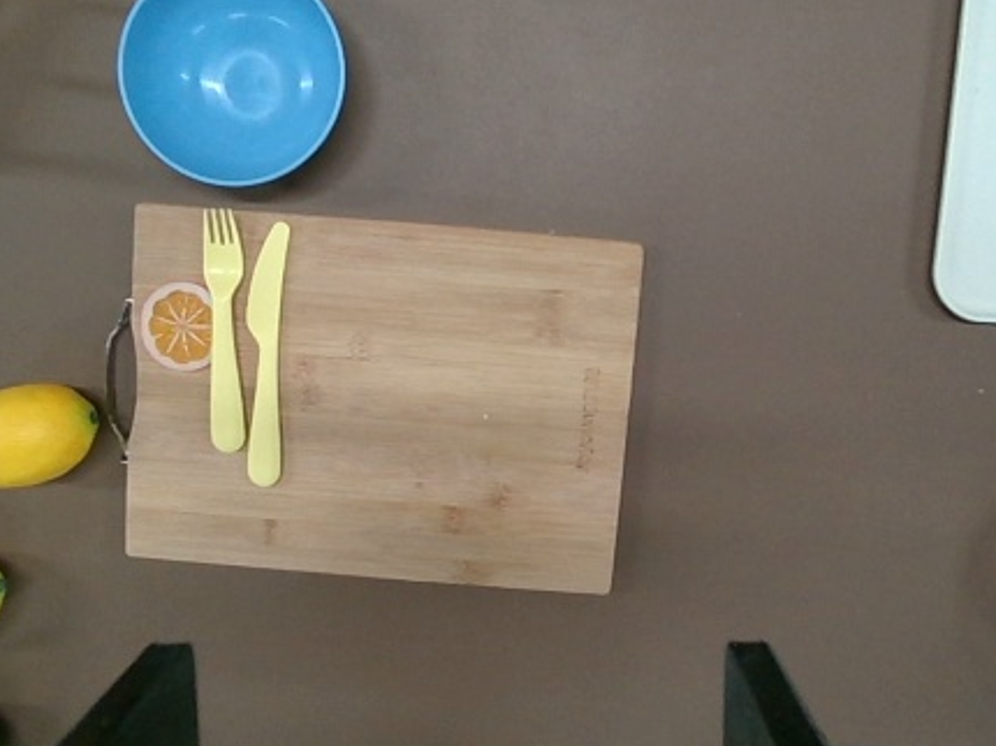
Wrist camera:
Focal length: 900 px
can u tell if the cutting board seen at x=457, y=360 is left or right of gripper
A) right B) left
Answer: B) left
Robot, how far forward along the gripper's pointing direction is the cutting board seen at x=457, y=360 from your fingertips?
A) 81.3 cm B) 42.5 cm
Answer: B) 42.5 cm
